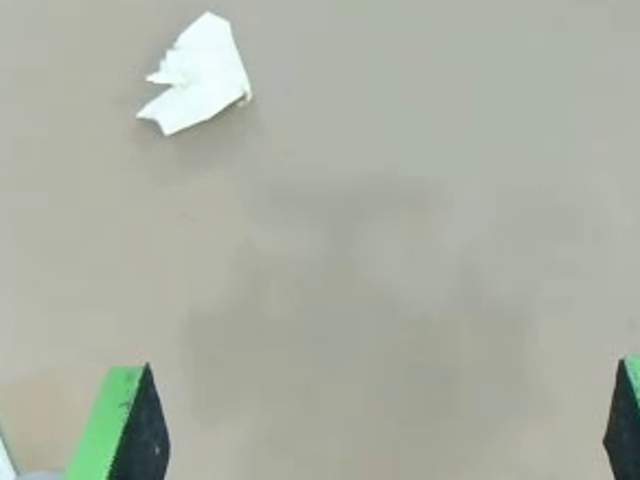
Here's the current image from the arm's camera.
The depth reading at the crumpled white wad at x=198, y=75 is 15.5 in.
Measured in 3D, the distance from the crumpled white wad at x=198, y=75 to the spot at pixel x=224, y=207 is 2.7 in.
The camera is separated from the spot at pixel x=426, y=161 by 15.4 in.
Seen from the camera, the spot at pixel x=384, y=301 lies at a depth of 15.2 in.
